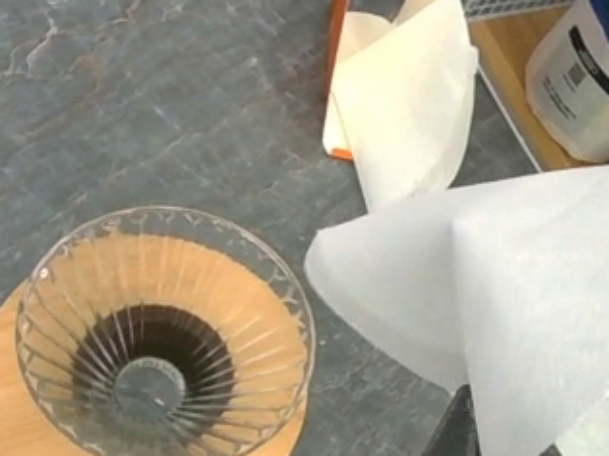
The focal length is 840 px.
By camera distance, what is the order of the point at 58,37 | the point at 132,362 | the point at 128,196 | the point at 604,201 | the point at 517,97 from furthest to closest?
1. the point at 517,97
2. the point at 58,37
3. the point at 128,196
4. the point at 132,362
5. the point at 604,201

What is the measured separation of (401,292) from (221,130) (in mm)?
459

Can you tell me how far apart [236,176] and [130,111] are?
0.074m

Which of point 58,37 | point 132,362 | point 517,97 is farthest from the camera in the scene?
point 517,97

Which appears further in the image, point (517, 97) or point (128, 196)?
point (517, 97)

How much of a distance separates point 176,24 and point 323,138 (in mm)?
121

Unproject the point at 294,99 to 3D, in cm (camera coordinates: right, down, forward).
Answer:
(-0.3, -8.9, 60.8)

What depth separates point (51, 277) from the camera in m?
0.348

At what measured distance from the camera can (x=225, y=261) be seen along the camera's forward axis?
361 millimetres

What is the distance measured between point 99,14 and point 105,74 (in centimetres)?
4.6

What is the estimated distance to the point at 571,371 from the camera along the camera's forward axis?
98mm

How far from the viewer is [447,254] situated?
0.407 ft

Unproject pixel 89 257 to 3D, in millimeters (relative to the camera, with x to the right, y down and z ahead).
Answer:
(-80, 13, 353)

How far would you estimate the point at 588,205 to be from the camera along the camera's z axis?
11.8 cm

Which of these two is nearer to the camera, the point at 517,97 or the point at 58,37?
the point at 58,37

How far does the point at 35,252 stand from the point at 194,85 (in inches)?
6.09

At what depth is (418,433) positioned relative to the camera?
517 mm

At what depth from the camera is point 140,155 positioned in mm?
554

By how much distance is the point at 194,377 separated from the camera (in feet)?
1.147

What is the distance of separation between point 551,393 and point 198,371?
10.40 inches

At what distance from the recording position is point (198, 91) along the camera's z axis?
23.13 inches

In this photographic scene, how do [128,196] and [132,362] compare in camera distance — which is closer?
[132,362]

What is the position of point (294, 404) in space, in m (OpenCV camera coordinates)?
(-0.003, 0.073, 0.348)
